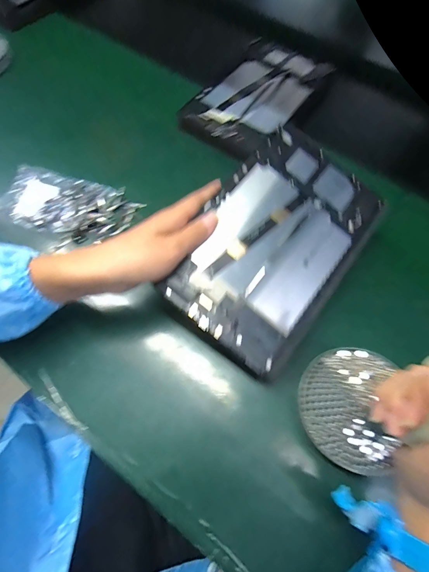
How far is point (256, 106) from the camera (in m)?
0.472
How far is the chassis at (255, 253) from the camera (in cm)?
31.0
